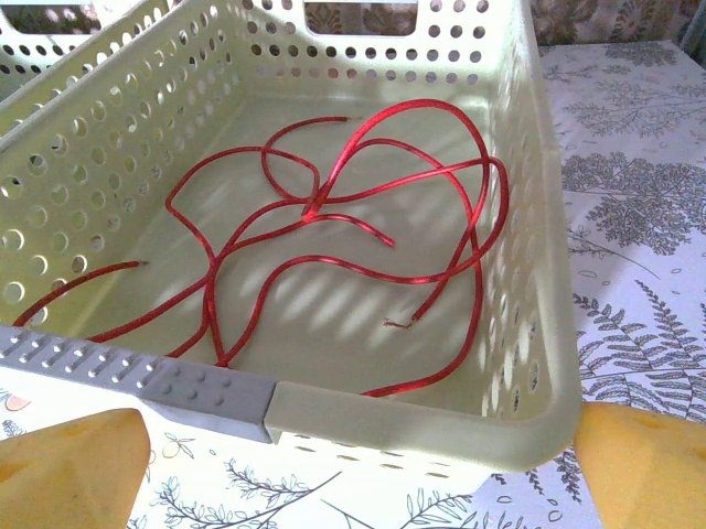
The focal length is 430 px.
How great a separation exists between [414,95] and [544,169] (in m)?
0.203

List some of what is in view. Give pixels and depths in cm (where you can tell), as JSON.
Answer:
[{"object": "grey block", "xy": [143, 379], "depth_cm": 10.0}, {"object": "looped red cables", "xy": [319, 201]}]

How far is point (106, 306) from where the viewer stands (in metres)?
0.211

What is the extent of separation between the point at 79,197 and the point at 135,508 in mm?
137

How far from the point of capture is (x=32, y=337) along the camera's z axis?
0.110 metres

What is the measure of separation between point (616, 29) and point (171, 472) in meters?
0.489

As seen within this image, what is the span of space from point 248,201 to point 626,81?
31.2 cm

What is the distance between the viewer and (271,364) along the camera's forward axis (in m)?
0.188

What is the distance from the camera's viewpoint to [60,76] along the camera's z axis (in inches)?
8.41

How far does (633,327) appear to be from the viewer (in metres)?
0.193

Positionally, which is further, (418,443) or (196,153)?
(196,153)

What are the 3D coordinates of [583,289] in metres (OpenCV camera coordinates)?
(0.111, 0.012, 0.209)

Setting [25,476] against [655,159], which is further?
[655,159]

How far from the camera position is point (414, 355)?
7.39 inches

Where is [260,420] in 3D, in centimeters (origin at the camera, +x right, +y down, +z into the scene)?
(-2.1, 3.4, 9.3)

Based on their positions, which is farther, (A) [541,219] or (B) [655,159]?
(B) [655,159]

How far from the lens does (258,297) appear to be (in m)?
0.210

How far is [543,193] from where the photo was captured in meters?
0.134
